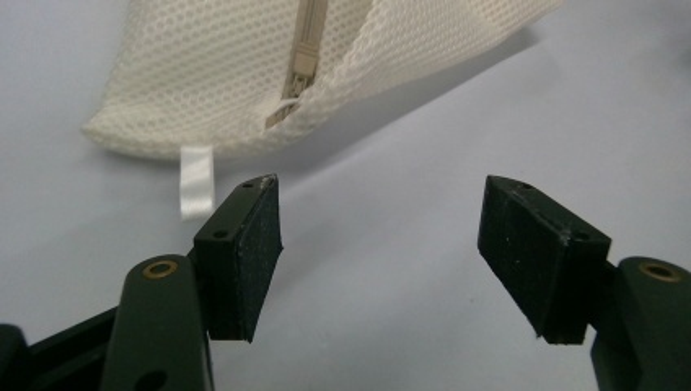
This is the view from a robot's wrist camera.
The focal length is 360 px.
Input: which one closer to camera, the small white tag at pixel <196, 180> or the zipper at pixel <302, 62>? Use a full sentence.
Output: Of the zipper at pixel <302, 62> and the small white tag at pixel <196, 180>, the one nearer the lens is the small white tag.
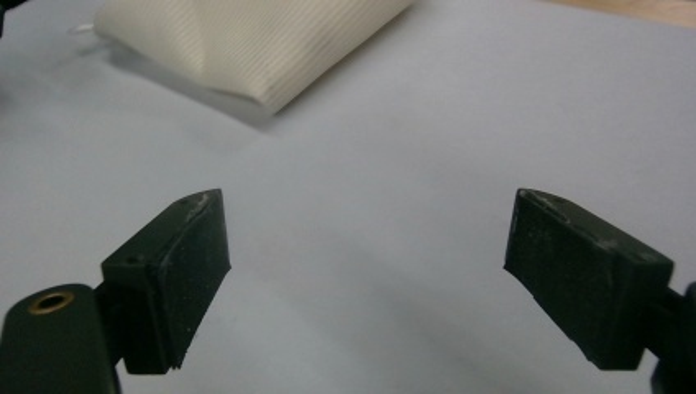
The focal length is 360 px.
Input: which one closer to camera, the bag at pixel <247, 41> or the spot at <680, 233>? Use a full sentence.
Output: Of the spot at <680, 233> and the bag at pixel <247, 41>, the one nearer the lens is the spot at <680, 233>.
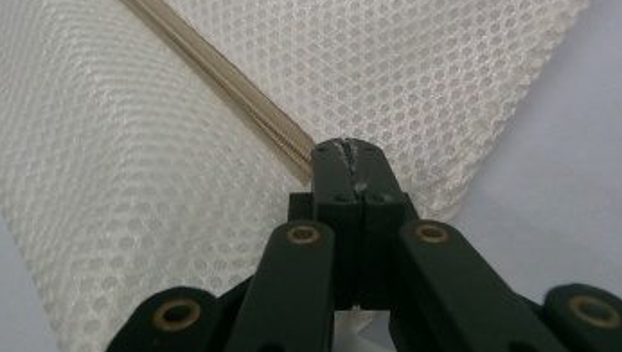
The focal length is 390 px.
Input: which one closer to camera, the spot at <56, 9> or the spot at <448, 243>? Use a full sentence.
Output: Of the spot at <448, 243> and the spot at <56, 9>, the one nearer the lens is the spot at <448, 243>.
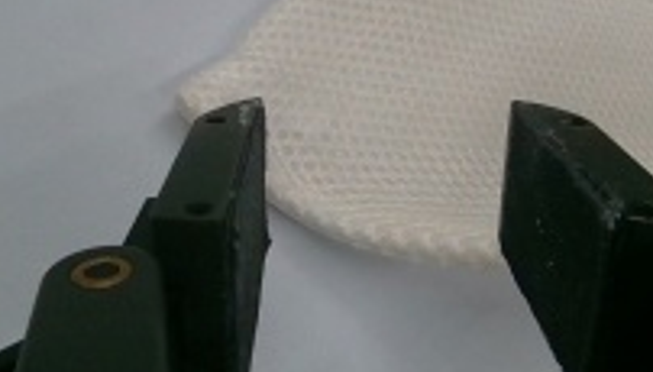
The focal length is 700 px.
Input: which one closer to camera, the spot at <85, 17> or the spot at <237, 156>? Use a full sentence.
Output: Of the spot at <237, 156> and the spot at <85, 17>, the one nearer the lens is the spot at <237, 156>.
